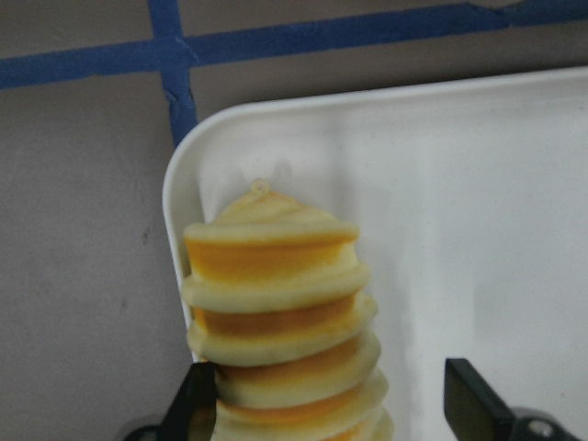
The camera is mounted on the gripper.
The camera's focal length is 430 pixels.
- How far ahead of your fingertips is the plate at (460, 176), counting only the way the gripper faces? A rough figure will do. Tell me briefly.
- Still 6 mm.
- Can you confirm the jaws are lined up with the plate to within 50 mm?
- No
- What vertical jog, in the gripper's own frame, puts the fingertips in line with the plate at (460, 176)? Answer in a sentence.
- Move the gripper 74 mm up.
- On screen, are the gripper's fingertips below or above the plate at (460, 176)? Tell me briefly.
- The gripper's fingertips appear below the plate at (460, 176) in the picture.
